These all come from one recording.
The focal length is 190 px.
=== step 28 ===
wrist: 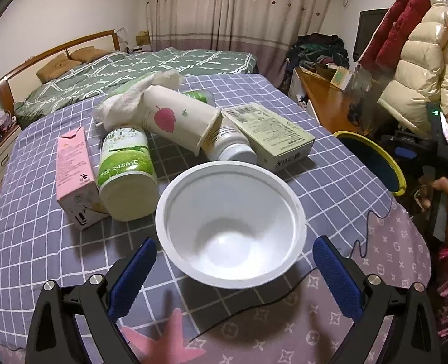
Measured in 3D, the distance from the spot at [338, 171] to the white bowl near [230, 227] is 18 centimetres.
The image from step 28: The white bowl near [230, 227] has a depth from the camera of 17 centimetres.
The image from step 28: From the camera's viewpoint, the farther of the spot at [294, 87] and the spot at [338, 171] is the spot at [294, 87].
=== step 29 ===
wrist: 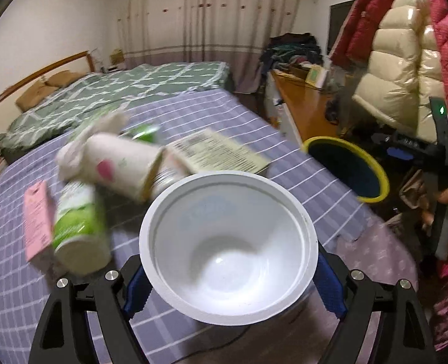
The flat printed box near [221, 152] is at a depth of 23 centimetres.
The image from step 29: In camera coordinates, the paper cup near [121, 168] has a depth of 17 centimetres.
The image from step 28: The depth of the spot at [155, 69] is 118 centimetres.
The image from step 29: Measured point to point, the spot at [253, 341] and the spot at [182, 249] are 10 centimetres apart.
